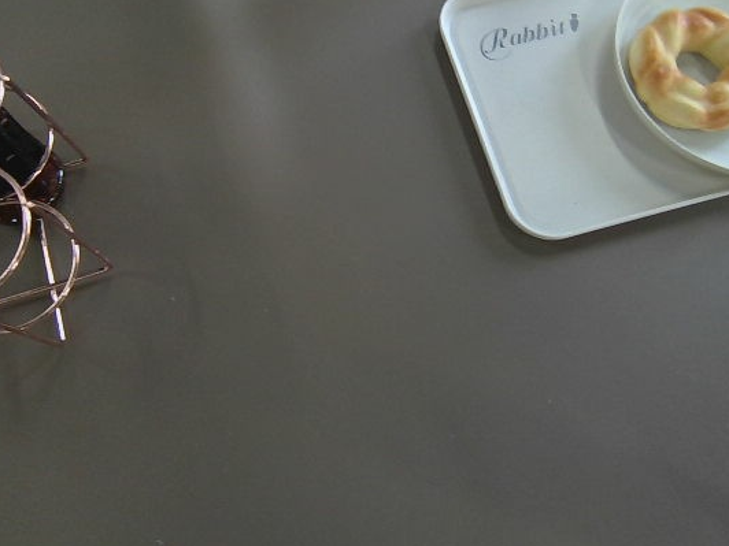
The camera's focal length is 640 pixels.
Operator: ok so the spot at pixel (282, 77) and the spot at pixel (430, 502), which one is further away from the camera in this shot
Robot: The spot at pixel (282, 77)
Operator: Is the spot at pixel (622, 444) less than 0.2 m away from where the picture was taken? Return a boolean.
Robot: False
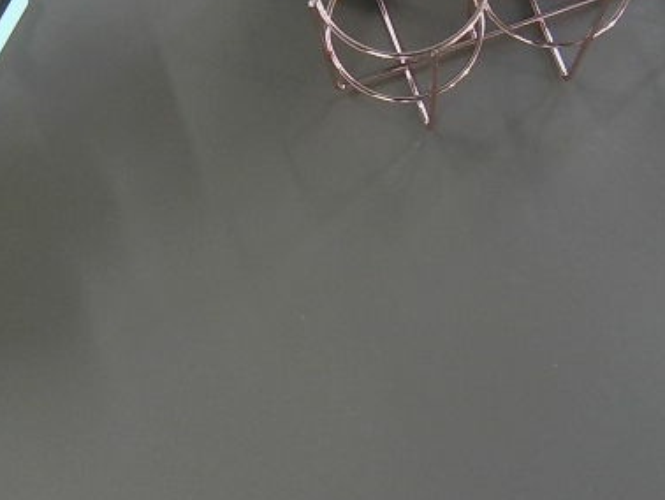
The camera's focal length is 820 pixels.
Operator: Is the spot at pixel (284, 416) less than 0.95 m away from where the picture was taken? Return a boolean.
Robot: True
